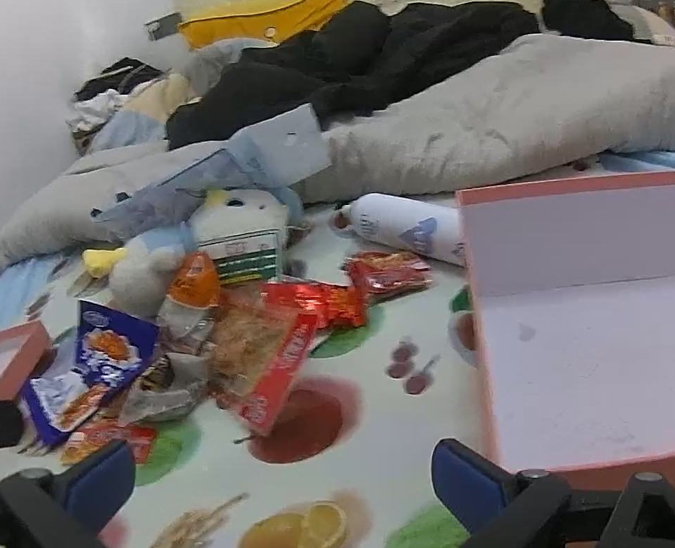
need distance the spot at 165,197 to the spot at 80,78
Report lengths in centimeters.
Around 172.9 centimeters.

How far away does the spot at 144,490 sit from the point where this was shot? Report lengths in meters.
Estimated at 0.380 meters.

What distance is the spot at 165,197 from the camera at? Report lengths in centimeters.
It's 59.8 centimeters away.

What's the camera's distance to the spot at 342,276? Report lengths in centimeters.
About 59.5 centimeters from the camera.

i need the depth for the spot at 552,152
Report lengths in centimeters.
Maybe 65.0 centimeters.

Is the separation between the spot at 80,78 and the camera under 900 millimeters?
no

